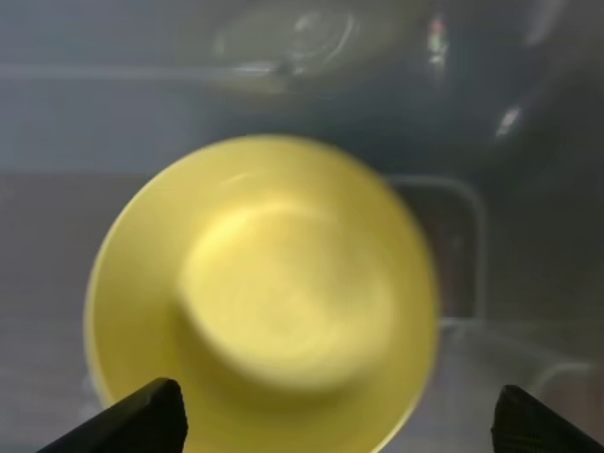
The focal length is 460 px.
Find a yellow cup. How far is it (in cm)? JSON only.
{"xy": [262, 289], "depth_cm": 20.5}
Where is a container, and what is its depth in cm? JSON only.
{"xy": [542, 113], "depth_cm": 22.9}
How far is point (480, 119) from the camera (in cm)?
23.1
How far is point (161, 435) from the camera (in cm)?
8.5
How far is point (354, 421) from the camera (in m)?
0.168
